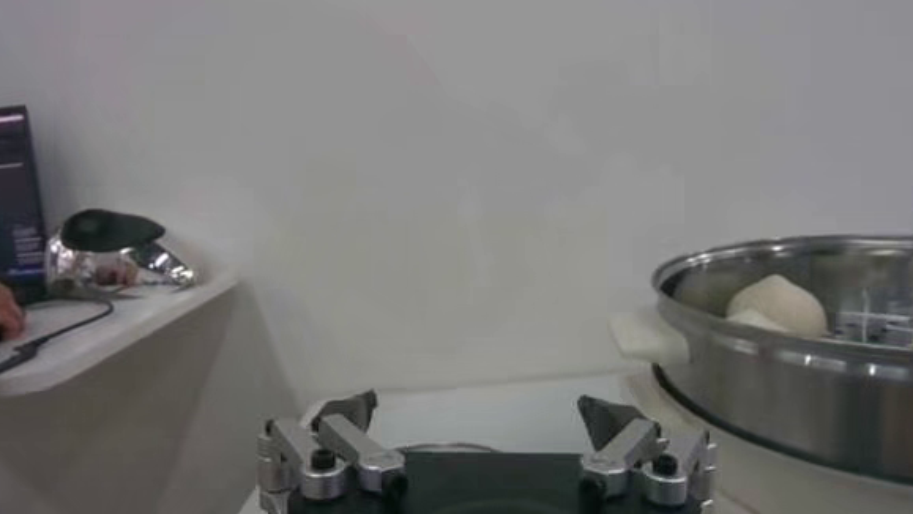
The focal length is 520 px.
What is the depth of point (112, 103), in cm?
69.9
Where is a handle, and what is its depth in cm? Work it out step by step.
Pixel: (648, 339)
Endpoints: (618, 345), (678, 332)
Apparent size = √((678 − 618)² + (345 − 332)²) = 61 px
Actual size ≈ 4.1 cm
Depth = focal length × actual size ÷ apparent size = 520 × 4.1 ÷ 61 = 35.0 cm
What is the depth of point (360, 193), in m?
0.709
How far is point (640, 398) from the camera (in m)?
0.412
